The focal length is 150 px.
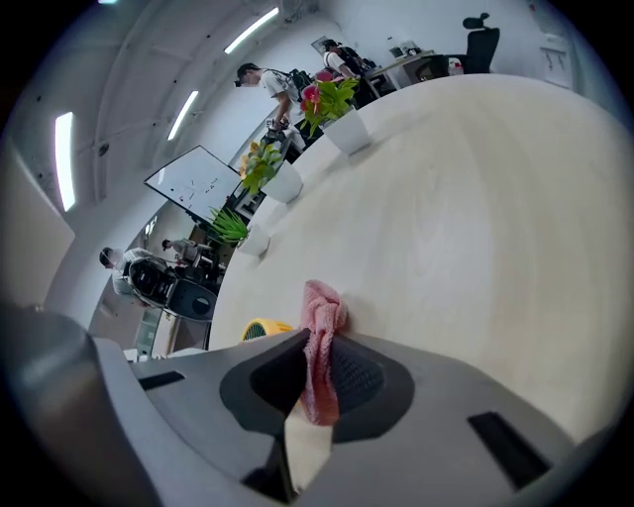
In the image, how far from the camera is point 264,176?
293 mm

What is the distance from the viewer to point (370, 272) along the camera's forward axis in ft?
0.415

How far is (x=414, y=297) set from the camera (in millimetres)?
94

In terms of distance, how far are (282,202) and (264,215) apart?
0.406 ft

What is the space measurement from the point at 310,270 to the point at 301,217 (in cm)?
12.2

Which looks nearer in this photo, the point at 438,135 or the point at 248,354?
the point at 248,354

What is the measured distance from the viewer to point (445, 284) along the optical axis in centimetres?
8.4

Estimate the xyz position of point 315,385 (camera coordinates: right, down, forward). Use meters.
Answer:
(-0.003, 0.091, 0.086)

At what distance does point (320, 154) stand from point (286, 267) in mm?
352

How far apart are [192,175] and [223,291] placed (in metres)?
2.005

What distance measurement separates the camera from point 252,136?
10.737 feet

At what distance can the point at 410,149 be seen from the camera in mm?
162

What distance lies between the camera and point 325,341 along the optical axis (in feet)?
0.312

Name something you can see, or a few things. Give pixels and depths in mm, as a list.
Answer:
- pink cloth [322,309]: 106 mm

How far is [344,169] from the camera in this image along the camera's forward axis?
0.811 feet

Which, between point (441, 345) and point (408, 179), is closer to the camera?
point (441, 345)

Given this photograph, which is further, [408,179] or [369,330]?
[408,179]

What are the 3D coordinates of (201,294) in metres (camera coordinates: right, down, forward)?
(-1.793, 0.591, 1.890)
